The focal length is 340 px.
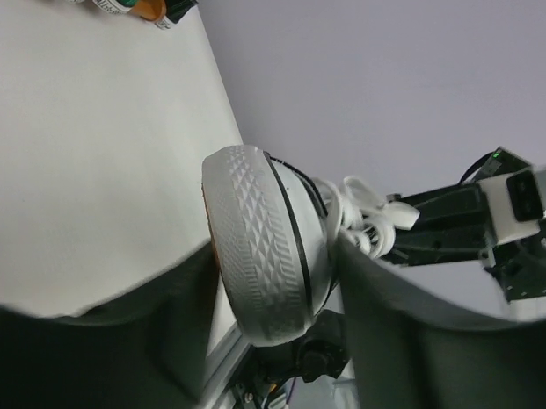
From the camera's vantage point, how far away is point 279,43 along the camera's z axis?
0.757m

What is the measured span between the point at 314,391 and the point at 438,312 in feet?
2.255

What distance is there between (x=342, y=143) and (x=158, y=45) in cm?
41.4

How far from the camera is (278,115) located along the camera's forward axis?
783mm

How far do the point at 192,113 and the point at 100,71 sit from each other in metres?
0.190

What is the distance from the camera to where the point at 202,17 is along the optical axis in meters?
0.793

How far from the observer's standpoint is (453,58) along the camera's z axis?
66.0 centimetres

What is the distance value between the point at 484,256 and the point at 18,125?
1.366 feet

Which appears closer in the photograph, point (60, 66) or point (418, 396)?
point (418, 396)

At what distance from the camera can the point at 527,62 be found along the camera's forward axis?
0.624 metres

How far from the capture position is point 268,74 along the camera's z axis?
77.5 cm

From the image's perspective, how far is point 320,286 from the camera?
0.122 metres

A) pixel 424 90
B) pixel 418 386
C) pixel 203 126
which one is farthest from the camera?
pixel 424 90

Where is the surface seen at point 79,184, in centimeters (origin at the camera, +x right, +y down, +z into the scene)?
(-18.4, -1.9, 32.6)

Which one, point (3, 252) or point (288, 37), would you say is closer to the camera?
point (3, 252)

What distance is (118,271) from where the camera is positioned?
0.340m

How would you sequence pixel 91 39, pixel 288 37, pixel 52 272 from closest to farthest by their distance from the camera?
pixel 52 272
pixel 91 39
pixel 288 37

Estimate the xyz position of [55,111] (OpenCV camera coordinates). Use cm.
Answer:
(-20.6, -8.9, 32.3)

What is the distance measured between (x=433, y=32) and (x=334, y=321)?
0.581 meters

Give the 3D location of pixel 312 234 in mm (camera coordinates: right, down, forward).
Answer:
(14, 11, 121)

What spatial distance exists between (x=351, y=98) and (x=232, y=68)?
28.3 cm

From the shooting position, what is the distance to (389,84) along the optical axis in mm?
704

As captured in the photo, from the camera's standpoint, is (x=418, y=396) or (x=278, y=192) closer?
(x=418, y=396)
